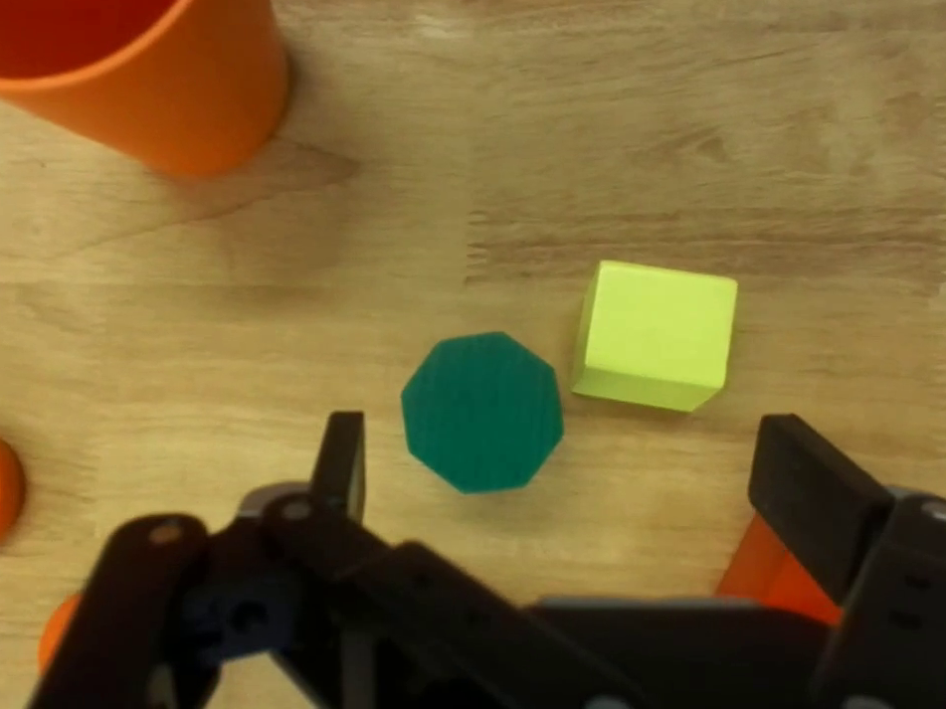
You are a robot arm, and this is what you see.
To stop the dark green block at pixel (478, 397) from being pushed sideways into the orange-red cup, which side of the dark green block at pixel (478, 397) should a stopper go on, right or left, as the camera sees it? left
Would the orange-red cup sit on the right once the photo is rotated through 180 degrees? yes
Scanning this photo from top to bottom, which do you reach first, the dark green block at pixel (478, 397) or the orange-red cup? the orange-red cup
